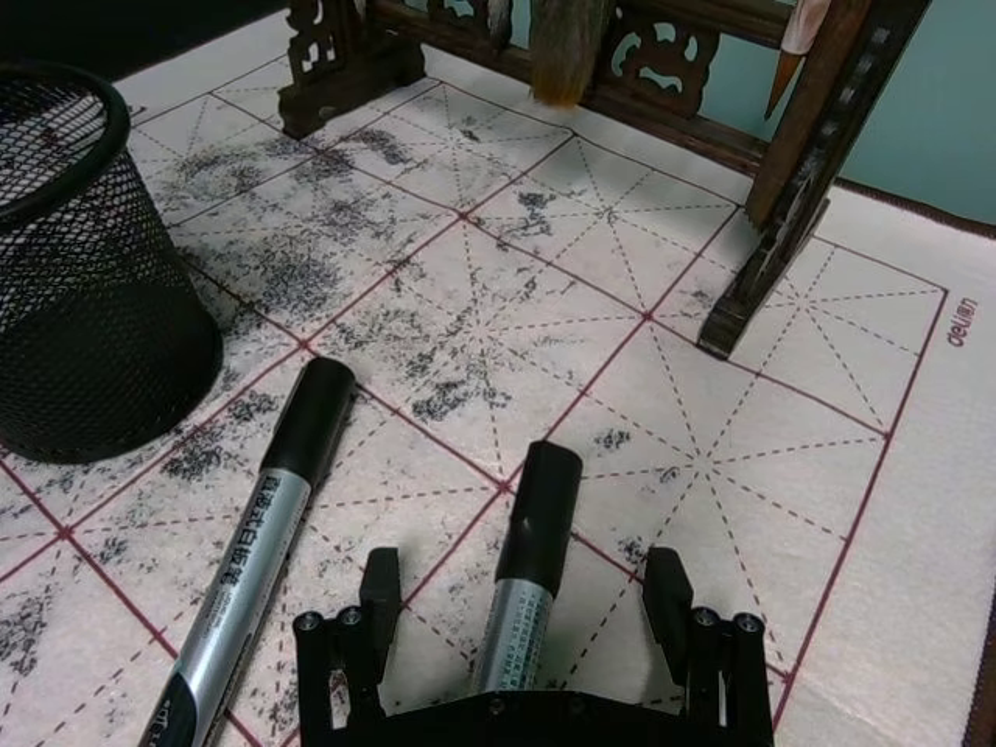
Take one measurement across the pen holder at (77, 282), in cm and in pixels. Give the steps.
Real span ≈ 12.1 cm
Edges: (112, 86), (112, 458)
Span in pixels = 458 - 86 = 372 px
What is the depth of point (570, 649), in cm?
17.8
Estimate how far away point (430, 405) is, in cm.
23.1
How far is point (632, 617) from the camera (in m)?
0.184
